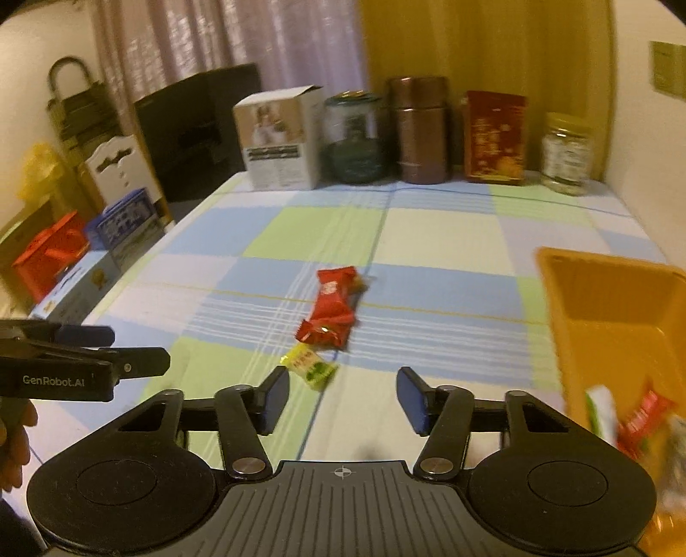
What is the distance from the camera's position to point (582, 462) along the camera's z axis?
4.8 centimetres

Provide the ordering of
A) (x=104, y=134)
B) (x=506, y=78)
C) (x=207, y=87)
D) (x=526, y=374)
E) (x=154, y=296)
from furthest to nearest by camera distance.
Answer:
1. (x=104, y=134)
2. (x=207, y=87)
3. (x=506, y=78)
4. (x=154, y=296)
5. (x=526, y=374)

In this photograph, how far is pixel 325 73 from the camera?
1219mm

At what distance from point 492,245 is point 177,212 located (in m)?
0.97

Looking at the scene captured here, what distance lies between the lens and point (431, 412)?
0.09 metres

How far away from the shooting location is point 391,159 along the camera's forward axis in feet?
1.83

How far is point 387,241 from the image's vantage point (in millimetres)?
410

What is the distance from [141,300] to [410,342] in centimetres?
35.6

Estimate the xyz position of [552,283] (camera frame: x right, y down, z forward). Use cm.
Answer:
(16.5, -1.1, 21.2)

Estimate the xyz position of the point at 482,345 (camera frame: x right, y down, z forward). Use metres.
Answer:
(0.124, 0.043, 0.263)

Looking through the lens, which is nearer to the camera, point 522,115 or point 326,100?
point 522,115

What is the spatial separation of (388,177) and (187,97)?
59.3 centimetres

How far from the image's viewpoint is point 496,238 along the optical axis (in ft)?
1.26

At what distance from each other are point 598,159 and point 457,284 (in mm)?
520

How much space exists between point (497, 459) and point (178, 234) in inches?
23.06

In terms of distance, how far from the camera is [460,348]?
26.6 centimetres

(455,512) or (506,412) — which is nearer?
(455,512)

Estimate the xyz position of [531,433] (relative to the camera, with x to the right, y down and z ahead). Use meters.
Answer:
(0.046, 0.033, 0.062)

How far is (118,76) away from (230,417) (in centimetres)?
237.1

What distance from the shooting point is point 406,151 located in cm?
51.0

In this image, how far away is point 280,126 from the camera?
494 millimetres

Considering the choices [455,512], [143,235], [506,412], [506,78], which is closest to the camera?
[455,512]

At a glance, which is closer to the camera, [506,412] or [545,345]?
[506,412]
